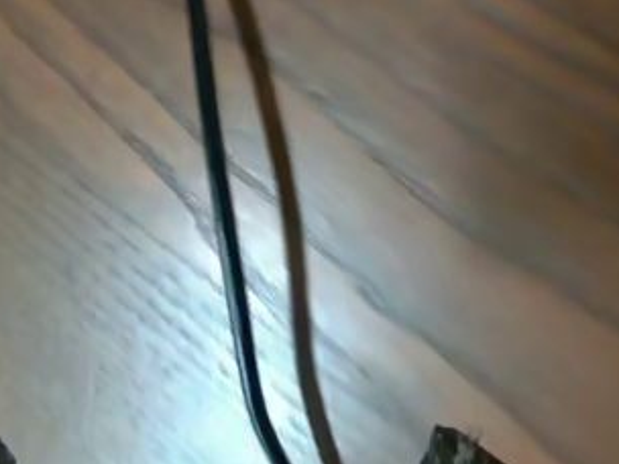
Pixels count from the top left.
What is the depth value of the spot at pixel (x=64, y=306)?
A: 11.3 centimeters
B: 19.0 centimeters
B

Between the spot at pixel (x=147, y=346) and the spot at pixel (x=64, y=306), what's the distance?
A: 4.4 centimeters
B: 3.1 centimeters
B

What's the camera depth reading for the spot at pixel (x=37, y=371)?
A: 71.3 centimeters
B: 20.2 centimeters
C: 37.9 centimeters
B

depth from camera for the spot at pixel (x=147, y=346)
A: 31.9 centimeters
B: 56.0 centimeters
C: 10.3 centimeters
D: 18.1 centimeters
D

